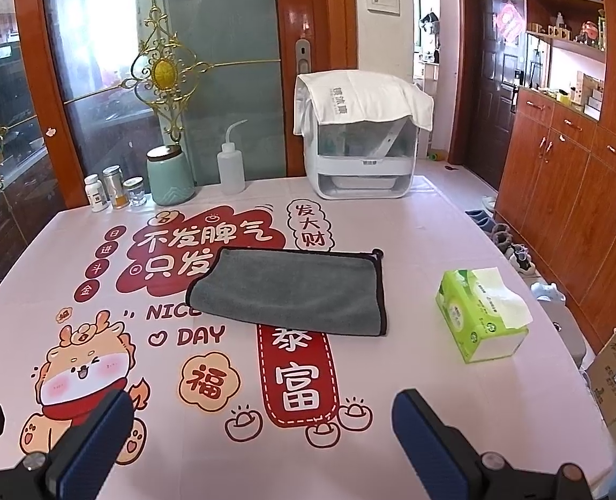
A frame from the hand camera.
Question: Farther one, the spot at pixel [256, 416] or the green tissue box at [481, 315]?
Answer: The green tissue box at [481, 315].

Question: I need to know which of the spot at pixel [400, 259] and the spot at pixel [509, 172] is farther from the camera.
Answer: The spot at pixel [509, 172].

Question: From the camera, how far is the spot at pixel [137, 221] (cm)?
Answer: About 71.4 centimeters.

Question: So how far away from us is the spot at pixel [445, 418] in this picture (cm)?
Answer: About 34.2 centimeters.

